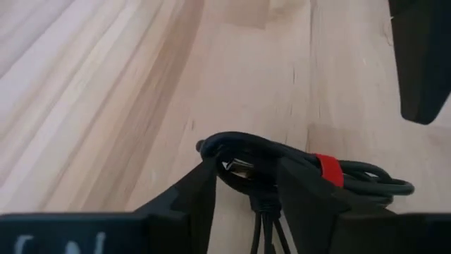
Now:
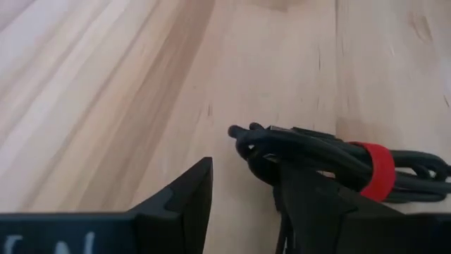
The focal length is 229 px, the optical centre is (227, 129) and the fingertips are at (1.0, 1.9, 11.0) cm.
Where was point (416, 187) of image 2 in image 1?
[370, 190]
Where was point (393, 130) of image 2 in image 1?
[361, 135]
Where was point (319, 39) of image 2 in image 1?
[294, 53]
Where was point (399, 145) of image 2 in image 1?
[366, 149]
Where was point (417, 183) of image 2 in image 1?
[370, 186]
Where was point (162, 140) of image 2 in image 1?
[151, 153]
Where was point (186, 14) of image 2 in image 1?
[173, 37]
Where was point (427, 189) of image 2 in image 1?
[379, 191]
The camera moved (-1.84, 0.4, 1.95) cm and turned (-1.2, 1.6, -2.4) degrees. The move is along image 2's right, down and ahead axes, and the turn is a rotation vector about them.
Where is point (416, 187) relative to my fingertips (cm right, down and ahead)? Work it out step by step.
In image 1: (370, 190)
Lens distortion: small
Corrected for the turn = (370, 190) rotated by (1.2, -1.6, 2.4) degrees = (358, 190)
Parallax in x = 358 - 416 = -58 px
Pixels from centre = 358 - 227 = 131 px
Depth = (focal length * move right - pixels from centre * move ahead) / parallax = (229 * (-1.84) - 131 * 1.95) / (-58) = (-421.36 - 255.45) / (-58) = -676.81 / (-58) = 11.7 cm
Right of the camera = (x - centre x) * depth / focal length = (416 - 227) * 11.7 / 229 = 9.7 cm
Down from the camera = (y - centre y) * depth / focal length = (187 - 129) * 11.7 / 229 = 3.0 cm
Offset = (right, down, depth) - fingertips = (9.7, 3.0, 11.7) - (1.0, 1.9, 11.0) = (8.7, 1.1, 0.7) cm
Would the fingertips close on that exact spot? no
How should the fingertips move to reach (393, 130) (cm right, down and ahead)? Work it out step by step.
In image 1: (361, 135)
Lens distortion: small
Corrected for the turn = (361, 135) rotated by (1.2, -1.6, 2.4) degrees = (352, 136)
Parallax in x = 352 - 393 = -41 px
Pixels from centre = 352 - 227 = 125 px
Depth = (focal length * move right - pixels from centre * move ahead) / parallax = (229 * (-1.84) - 125 * 1.95) / (-41) = (-421.36 - 243.75) / (-41) = -665.11 / (-41) = 16.2 cm
Right of the camera: about 11.9 cm
Down from the camera: about 0.1 cm
Offset = (right, down, depth) - fingertips = (11.9, 0.1, 16.2) - (1.0, 1.9, 11.0) = (10.9, -1.8, 5.2) cm
Would the fingertips close on that exact spot? no
